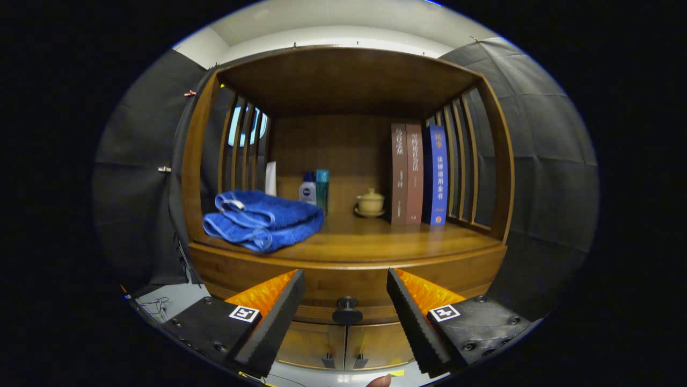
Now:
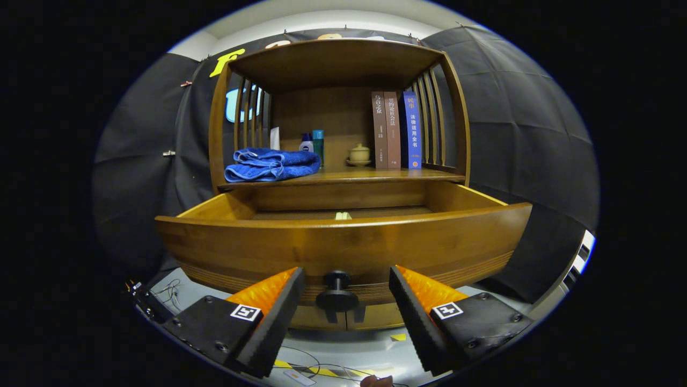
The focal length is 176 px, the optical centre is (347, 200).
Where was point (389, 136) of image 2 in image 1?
[410, 185]
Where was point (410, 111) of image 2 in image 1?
[438, 152]
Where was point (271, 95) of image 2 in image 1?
[271, 119]
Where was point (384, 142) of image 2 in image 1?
[403, 193]
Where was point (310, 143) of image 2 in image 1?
[312, 185]
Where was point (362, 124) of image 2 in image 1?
[376, 164]
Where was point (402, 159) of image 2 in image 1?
[424, 214]
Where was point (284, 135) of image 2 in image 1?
[283, 171]
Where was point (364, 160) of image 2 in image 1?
[377, 211]
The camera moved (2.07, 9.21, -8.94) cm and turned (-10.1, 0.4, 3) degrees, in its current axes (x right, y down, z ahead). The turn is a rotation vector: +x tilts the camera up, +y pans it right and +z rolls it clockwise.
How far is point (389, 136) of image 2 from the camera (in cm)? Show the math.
Match in image 1: (410, 185)
Lens distortion: too large to triangulate
Estimated depth ≈ 46.3 cm
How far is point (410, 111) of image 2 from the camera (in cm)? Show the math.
Match in image 1: (438, 152)
Lens distortion: too large to triangulate
Estimated depth ≈ 42.1 cm
